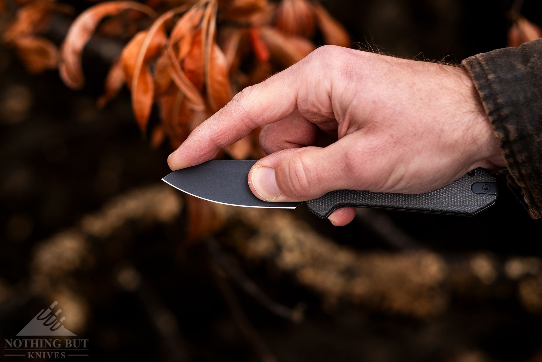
Give the true size of the folding knife along its longest axis.
Options: 0.18 m | 0.29 m | 0.07 m | 0.11 m

0.18 m

How far is the black textured handle scale at <430, 202> from where the picture was taken?
Options: 0.16 m | 0.25 m

0.25 m

What's the z-distance of the folding knife from the camera?
Options: 0.14 m | 0.25 m

0.25 m

Give me the longest visible dimension of the black textured handle scale at <430, 202>.
Options: 0.10 m | 0.07 m

0.10 m

